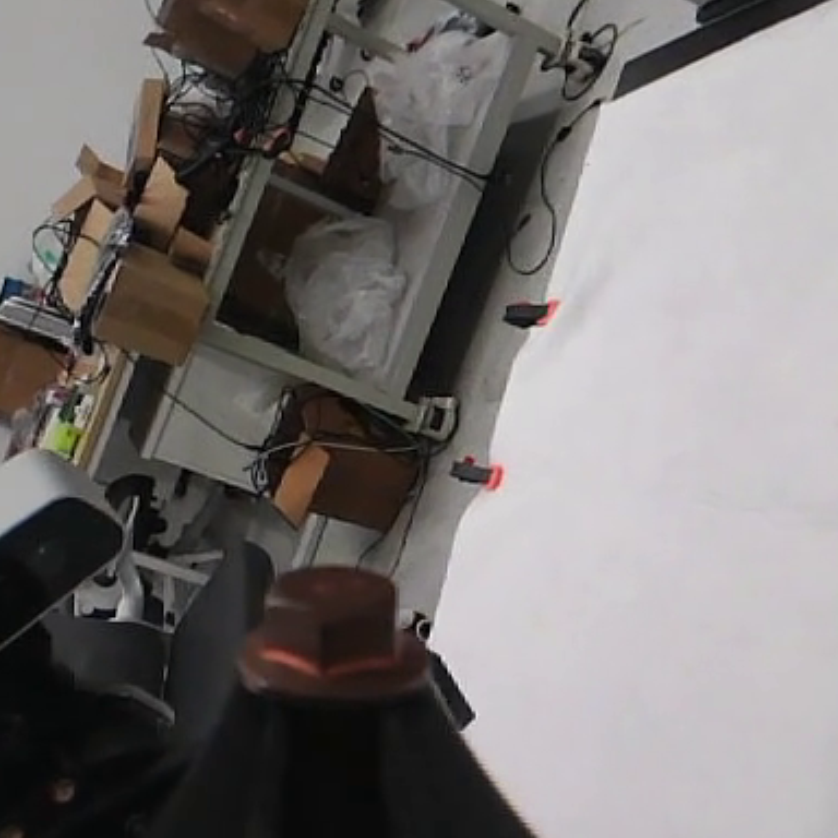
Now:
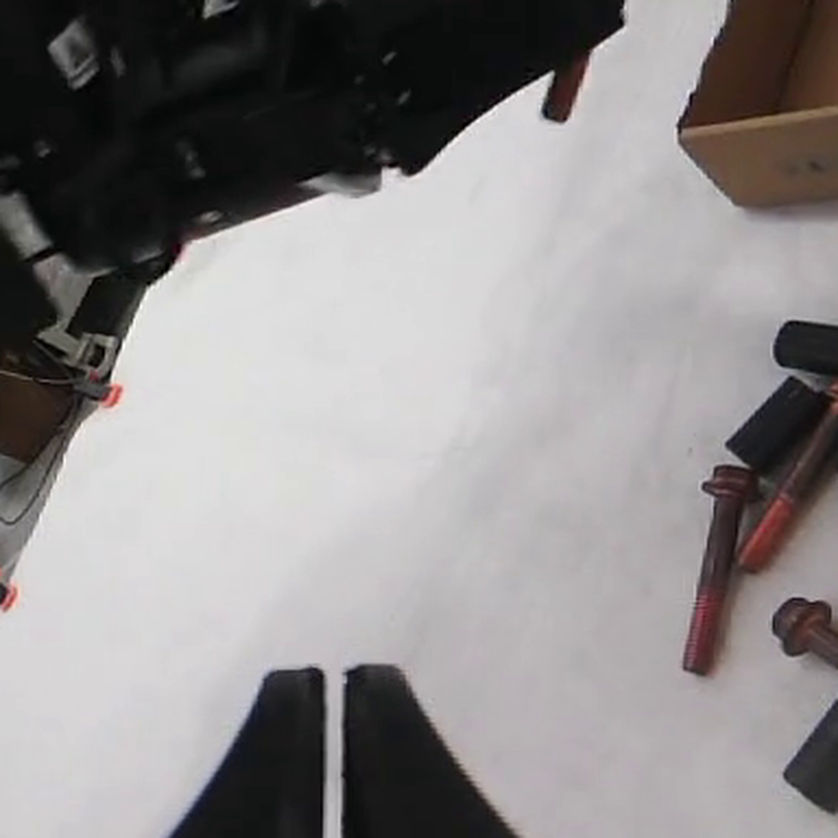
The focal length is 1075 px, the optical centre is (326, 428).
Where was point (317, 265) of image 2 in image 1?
[718, 309]
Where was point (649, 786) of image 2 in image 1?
out of view
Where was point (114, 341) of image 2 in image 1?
[452, 401]
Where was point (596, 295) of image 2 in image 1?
out of view
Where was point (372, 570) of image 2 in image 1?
out of view
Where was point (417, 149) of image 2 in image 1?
moved
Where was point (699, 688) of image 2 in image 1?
out of view
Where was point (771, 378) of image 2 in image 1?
out of view
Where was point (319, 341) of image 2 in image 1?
[739, 396]
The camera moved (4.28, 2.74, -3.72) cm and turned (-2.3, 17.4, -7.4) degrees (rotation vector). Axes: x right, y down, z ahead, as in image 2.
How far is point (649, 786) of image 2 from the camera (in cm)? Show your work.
In image 1: out of view, so can't triangulate
Depth by eye ~ 36.4 cm
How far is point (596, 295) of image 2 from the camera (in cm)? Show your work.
In image 1: out of view, so can't triangulate
Depth by eye ~ 47.9 cm
